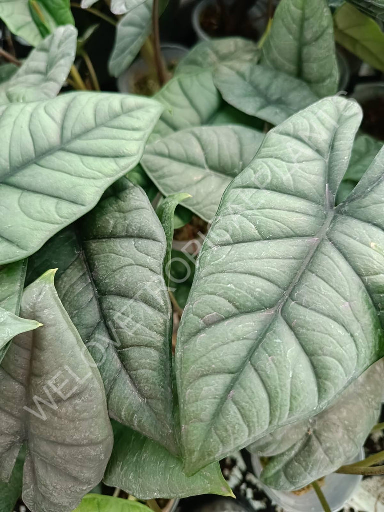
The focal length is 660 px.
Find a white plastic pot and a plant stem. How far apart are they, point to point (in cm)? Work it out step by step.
White plastic pot: pixel (143, 66), depth: about 70.9 cm
Plant stem: pixel (90, 70), depth: about 63.6 cm
Offset across the image: about 5.1 cm
Depth offset = 70.9 - 63.6 = 7.3 cm
Total distance = sqrt(offset across the image^2 + depth offset^2) = sqrt(5.1^2 + 7.3^2) = 8.9 cm
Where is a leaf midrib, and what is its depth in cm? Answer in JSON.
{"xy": [280, 303], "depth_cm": 39.2}
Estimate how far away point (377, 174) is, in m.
0.421
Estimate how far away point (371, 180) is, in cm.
42.1
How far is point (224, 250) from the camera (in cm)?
40.4
